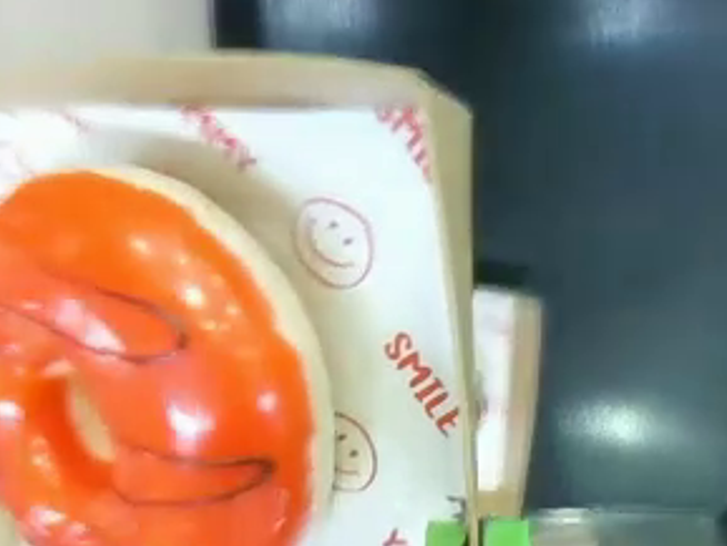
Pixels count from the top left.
<question>For this image, determine the depth of the red donut near x=134, y=388. Tell me briefly.</question>
<answer>5.9in, roughly.</answer>
<question>For this image, determine the depth of pixel x=597, y=494. Tell me briefly.</question>
<answer>19.2in, roughly.</answer>
<question>For this image, determine the depth of the black tray near x=660, y=84. Tell me briefly.</question>
<answer>15.5in, roughly.</answer>
<question>For this image, determine the depth of pixel x=205, y=474. Tell me briefly.</question>
<answer>5.9in, roughly.</answer>
<question>For this image, determine the depth of pixel x=124, y=31. Tell me briefly.</question>
<answer>16.8in, roughly.</answer>
<question>For this image, determine the depth of pixel x=615, y=308. Tell me briefly.</question>
<answer>17.3in, roughly.</answer>
<question>Depth estimate for pixel x=514, y=111, please. Tell me briefly.</question>
<answer>Estimated at 16.1in.</answer>
